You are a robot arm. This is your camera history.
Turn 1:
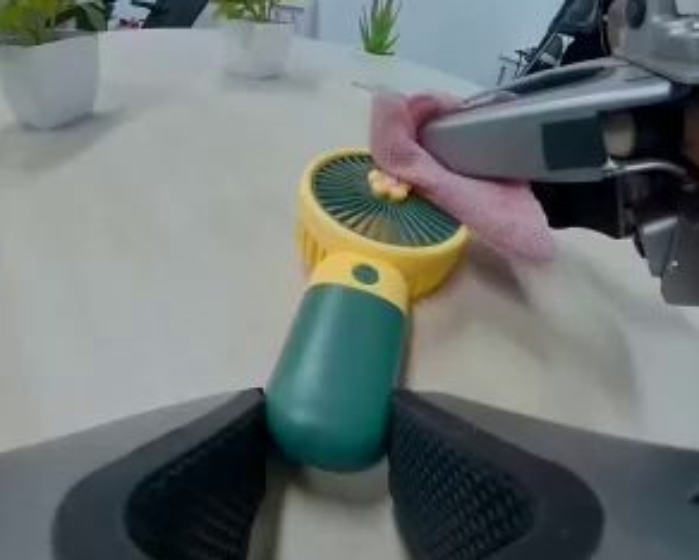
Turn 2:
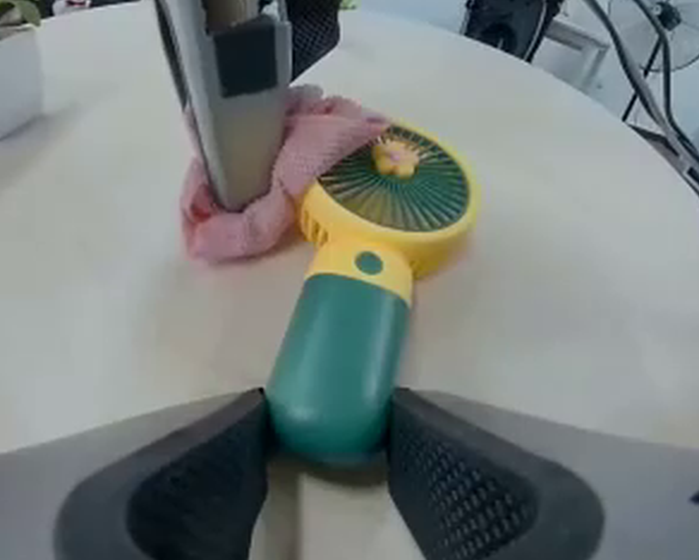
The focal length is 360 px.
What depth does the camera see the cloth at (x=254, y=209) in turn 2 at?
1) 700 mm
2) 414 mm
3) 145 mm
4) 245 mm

3)

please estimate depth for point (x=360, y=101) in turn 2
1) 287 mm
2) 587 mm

1)

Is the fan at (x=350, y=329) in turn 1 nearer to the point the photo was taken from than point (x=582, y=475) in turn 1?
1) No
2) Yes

1)

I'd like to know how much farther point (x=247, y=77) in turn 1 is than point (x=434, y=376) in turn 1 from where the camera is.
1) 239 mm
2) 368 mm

1)

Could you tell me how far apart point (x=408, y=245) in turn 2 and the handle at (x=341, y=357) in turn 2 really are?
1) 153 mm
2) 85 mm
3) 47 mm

3)

